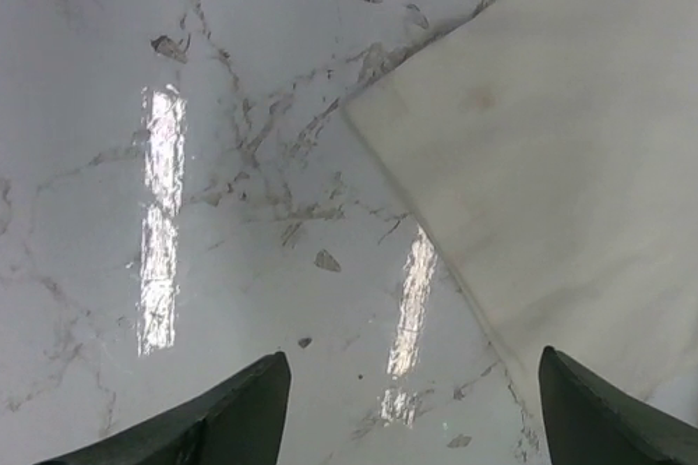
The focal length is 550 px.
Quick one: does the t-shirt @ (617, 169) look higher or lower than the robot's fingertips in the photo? higher
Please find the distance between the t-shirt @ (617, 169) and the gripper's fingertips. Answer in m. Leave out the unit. 0.129
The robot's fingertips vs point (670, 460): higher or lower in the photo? higher
